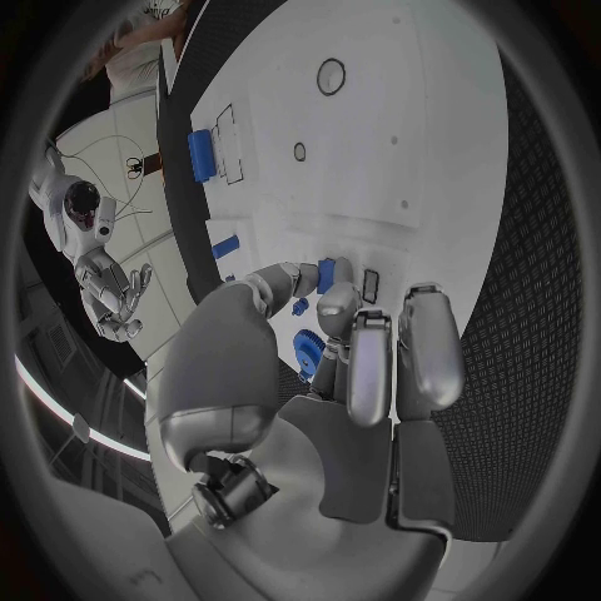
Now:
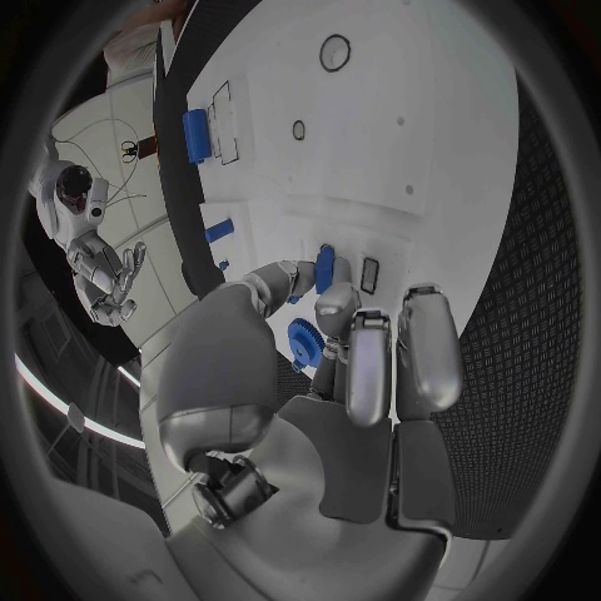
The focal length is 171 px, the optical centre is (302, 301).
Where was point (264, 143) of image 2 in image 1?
[267, 163]
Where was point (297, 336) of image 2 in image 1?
[303, 346]
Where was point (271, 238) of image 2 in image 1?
[275, 253]
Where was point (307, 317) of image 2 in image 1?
[312, 327]
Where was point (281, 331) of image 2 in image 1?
[286, 340]
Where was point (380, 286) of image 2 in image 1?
[380, 296]
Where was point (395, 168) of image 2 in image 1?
[390, 184]
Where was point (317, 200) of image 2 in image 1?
[319, 217]
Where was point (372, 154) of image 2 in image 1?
[368, 173]
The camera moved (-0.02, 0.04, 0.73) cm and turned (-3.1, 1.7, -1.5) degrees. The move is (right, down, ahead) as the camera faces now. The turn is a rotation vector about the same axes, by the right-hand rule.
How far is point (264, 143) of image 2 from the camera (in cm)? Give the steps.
Same point in image 1: (267, 163)
Lens distortion: too large to triangulate
Depth ~ 12.8 cm
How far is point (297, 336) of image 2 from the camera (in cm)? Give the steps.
Same point in image 1: (303, 346)
Lens distortion: too large to triangulate
Depth ~ 20.6 cm
